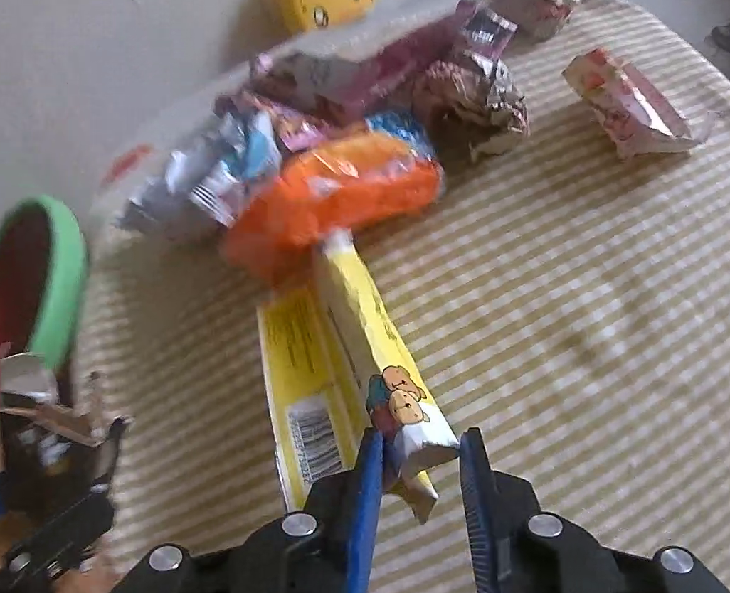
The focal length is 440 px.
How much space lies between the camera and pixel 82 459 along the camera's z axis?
0.129 m

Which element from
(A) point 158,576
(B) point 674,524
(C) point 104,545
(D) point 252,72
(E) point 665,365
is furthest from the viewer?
(D) point 252,72

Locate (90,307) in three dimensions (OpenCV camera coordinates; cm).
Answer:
(-19.3, 0.3, 26.2)

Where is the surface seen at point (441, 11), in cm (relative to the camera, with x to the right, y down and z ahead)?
(5.8, -25.4, 32.2)

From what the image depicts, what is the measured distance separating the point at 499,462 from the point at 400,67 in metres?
0.218

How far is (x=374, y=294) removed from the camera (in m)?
0.161

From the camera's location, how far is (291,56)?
10.01 inches

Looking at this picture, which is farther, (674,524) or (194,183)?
(194,183)

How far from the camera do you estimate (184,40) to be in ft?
1.824

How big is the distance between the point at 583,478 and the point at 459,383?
74 mm

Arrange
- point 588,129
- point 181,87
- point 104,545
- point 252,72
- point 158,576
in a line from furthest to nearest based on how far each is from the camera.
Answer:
point 181,87 > point 252,72 > point 588,129 > point 104,545 > point 158,576

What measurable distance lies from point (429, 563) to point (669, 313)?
17.1 centimetres

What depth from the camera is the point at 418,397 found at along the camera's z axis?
12.4cm

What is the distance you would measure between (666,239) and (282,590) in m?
0.241

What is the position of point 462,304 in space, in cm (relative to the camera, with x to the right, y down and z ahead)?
(4.8, 0.4, 21.5)

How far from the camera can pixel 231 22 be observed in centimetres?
59.3

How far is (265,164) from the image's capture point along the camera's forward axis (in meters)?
0.215

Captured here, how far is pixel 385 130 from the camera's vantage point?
21.3 centimetres

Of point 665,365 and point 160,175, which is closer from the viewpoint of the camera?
point 665,365

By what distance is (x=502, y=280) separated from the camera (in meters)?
0.214

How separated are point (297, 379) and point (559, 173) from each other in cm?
18.6

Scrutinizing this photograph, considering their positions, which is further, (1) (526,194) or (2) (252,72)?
(2) (252,72)

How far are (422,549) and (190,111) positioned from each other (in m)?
0.382
